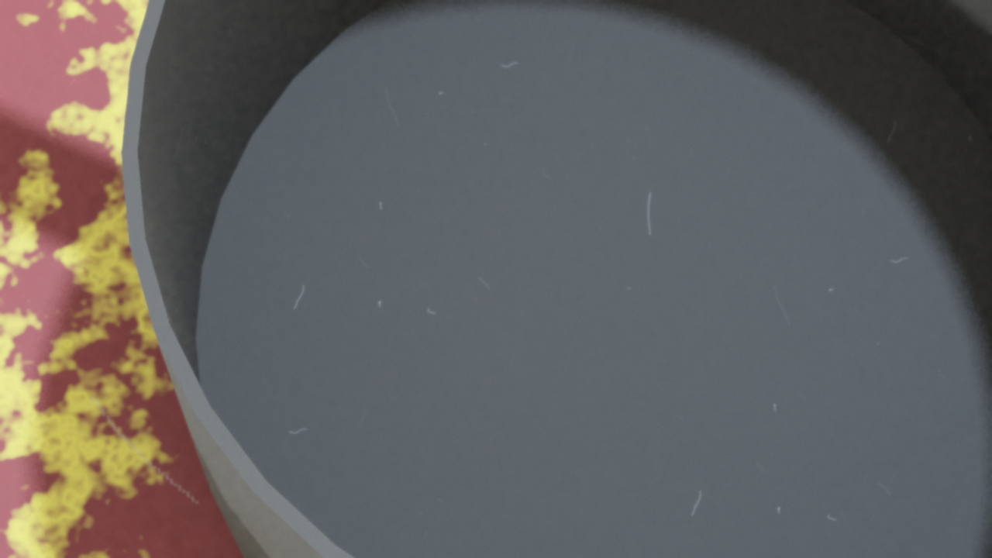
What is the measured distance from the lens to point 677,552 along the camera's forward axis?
625mm

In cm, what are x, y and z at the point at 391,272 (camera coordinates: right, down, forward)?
(-2.3, -0.1, 64.4)

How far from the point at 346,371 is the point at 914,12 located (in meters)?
0.149

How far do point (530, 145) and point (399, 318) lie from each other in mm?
50

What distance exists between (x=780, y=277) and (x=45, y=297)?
0.161 meters

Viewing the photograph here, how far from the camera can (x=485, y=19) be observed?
664 millimetres

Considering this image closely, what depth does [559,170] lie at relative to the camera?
25.70 inches

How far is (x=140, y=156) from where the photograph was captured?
0.537 metres

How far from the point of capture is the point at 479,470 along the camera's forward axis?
630 millimetres

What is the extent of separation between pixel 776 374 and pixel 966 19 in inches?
3.43

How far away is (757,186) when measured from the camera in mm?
653

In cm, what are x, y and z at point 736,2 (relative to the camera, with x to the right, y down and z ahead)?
(5.5, -6.3, 66.7)

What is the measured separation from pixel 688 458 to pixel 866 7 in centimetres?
11.4

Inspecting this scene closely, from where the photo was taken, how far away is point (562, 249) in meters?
0.647

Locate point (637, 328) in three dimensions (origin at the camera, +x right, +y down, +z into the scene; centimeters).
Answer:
(3.1, 1.1, 64.1)

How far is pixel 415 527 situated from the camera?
625 millimetres

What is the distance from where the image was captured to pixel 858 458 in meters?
0.633

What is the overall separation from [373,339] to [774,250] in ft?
0.298
